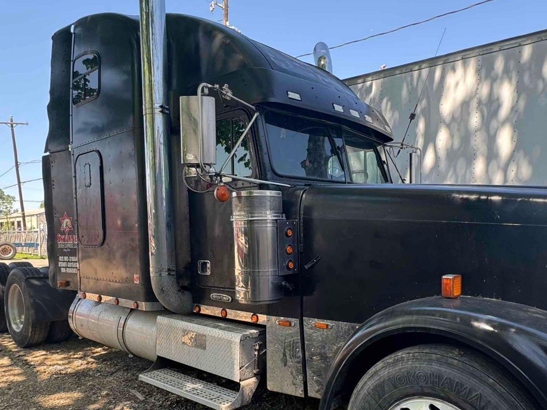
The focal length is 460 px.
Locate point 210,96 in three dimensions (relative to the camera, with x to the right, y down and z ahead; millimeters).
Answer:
(-443, -769, 3501)

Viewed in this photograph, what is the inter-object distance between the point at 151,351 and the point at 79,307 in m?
1.54

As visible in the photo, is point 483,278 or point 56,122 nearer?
point 483,278

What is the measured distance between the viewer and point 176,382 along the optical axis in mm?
3863

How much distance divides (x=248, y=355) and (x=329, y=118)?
2.08 m

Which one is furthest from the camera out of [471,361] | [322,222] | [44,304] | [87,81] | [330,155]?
[44,304]

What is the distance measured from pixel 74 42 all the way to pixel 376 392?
4688 millimetres

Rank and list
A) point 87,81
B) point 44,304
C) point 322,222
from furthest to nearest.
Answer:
1. point 44,304
2. point 87,81
3. point 322,222

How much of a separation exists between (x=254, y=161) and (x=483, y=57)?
414cm

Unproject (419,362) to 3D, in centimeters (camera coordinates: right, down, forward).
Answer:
(76, 81, 225)

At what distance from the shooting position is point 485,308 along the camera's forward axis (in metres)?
2.27

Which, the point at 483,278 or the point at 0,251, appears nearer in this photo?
the point at 483,278

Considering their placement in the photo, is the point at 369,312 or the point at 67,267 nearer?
the point at 369,312

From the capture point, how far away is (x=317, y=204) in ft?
10.6

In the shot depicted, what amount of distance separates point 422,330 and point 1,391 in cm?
443

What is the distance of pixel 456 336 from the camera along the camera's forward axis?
2171 millimetres

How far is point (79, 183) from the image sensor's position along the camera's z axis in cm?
513

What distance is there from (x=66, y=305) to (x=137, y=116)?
3.36 meters

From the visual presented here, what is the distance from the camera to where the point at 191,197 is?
4.00m

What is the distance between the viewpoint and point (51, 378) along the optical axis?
5047 millimetres

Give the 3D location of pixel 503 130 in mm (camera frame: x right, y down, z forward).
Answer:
(2914, -922, 5798)

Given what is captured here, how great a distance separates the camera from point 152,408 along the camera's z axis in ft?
13.4

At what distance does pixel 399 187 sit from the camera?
9.85 ft
